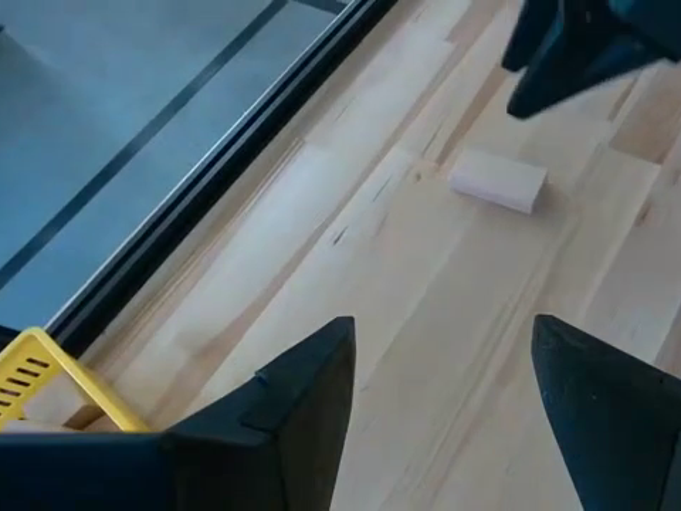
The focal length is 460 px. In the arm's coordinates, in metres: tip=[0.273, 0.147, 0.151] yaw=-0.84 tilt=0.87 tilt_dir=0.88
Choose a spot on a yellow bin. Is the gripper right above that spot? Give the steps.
Yellow bin: at (33, 359)
Spot straight below the gripper: (477, 438)
Offset right in the image ≈ -0.251 m
Offset up in the image ≈ 0.040 m
Image right, in the arm's axes = (cos(yaw), sin(yaw)) = (cos(-0.84), sin(-0.84)) = (0.667, -0.745)
Image up, in the arm's axes = (-sin(yaw), cos(yaw)) = (0.745, 0.667)
Move = offset right × image right + offset up × image up = -0.251 × (0.667, -0.745) + 0.040 × (0.745, 0.667) = (-0.138, 0.214) m
Goal = tip + move = (0.273, 0.147) + (-0.138, 0.214) = (0.135, 0.361) m
Distance to move = √((-0.138)² + 0.214²) = 0.255 m
Lined up (within 0.02 m)? 0.255 ≥ 0.02, so no
